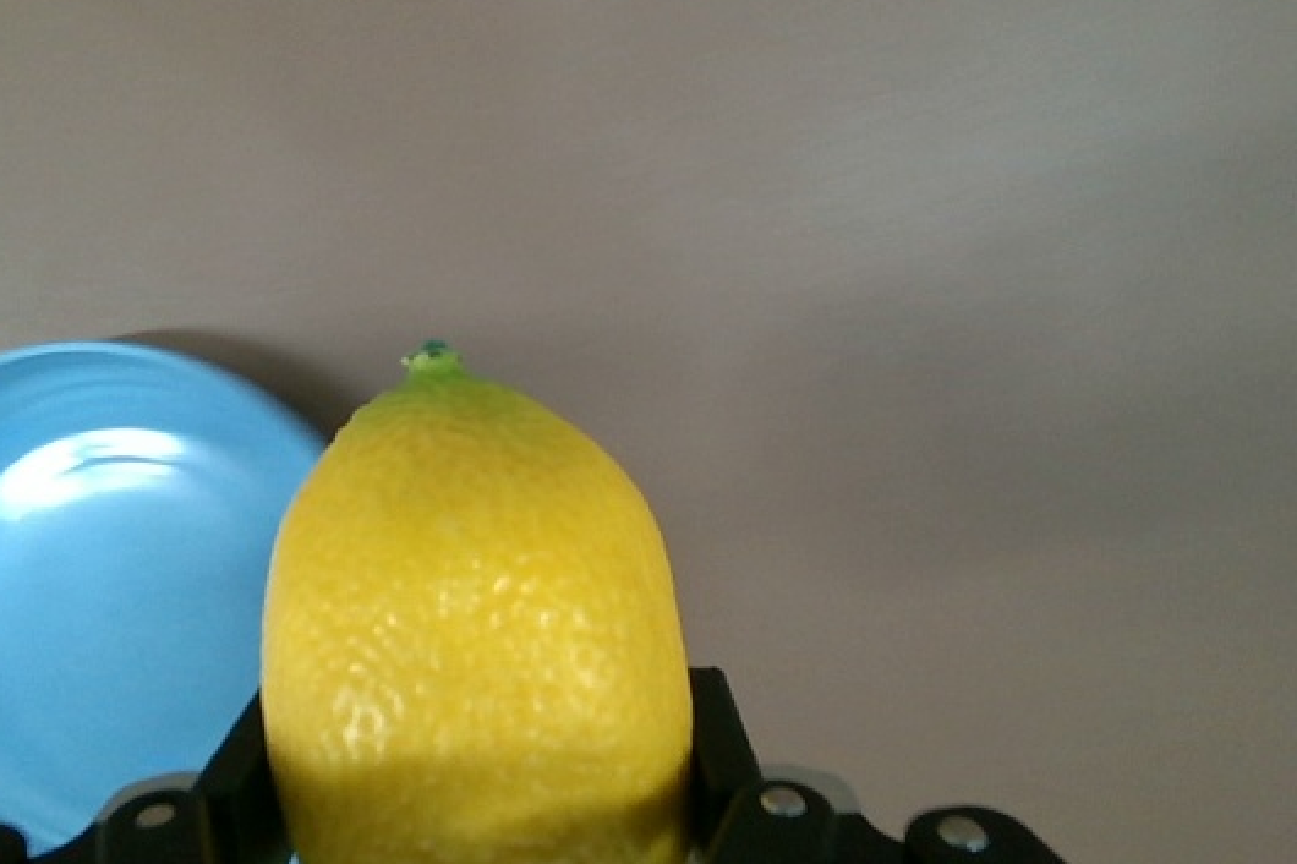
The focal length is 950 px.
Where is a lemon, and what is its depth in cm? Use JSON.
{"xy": [473, 686], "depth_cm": 10.9}
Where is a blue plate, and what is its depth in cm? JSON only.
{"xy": [28, 593], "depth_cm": 31.0}
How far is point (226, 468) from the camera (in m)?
0.30
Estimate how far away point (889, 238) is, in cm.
29.1
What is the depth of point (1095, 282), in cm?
28.8
